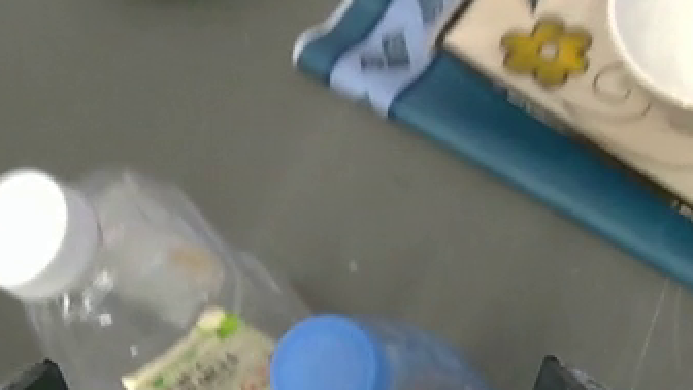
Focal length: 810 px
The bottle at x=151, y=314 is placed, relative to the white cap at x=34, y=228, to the right in this shot.
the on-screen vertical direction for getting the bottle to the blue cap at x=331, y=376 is down
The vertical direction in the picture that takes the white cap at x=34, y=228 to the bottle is down.
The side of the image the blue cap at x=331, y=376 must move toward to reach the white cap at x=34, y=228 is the left.
